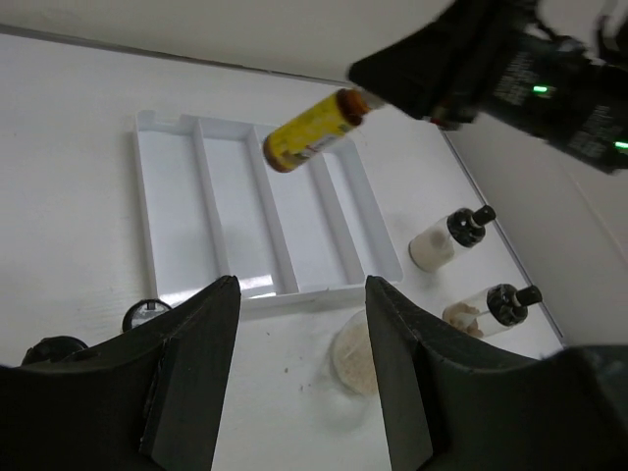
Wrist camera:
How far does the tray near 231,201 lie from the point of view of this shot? approx. 50.9 cm
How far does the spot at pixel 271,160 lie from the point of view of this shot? approx. 37.1 cm
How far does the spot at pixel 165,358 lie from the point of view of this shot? approx. 7.5 cm
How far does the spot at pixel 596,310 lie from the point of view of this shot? approx. 73.3 cm
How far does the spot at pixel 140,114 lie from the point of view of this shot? approx. 47.5 cm
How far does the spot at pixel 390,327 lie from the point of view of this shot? approx. 10.1 cm
